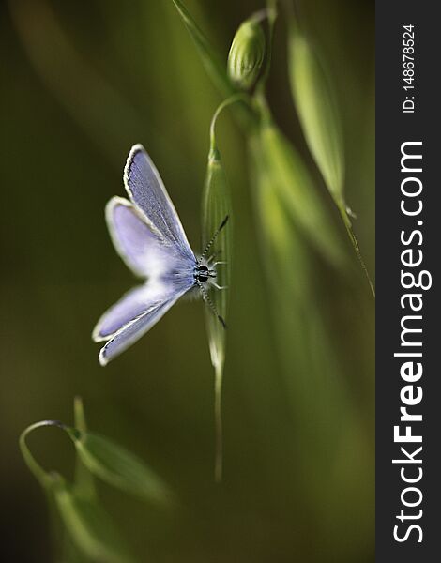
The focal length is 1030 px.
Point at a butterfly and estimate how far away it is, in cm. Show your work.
Position in the image: (150, 257)
Endpoints: (137, 340), (141, 144)
Apparent size = √((141 - 137)² + (340 - 144)²) = 196 px
Real size ≈ 2.4 cm
Depth = focal length × real size / apparent size = 1030 × 2.4 / 196 = 12.6 cm
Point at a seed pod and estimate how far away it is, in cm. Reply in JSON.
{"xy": [246, 54], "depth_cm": 11.9}
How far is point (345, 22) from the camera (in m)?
0.171
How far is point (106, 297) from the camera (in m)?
0.174
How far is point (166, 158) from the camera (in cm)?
16.5
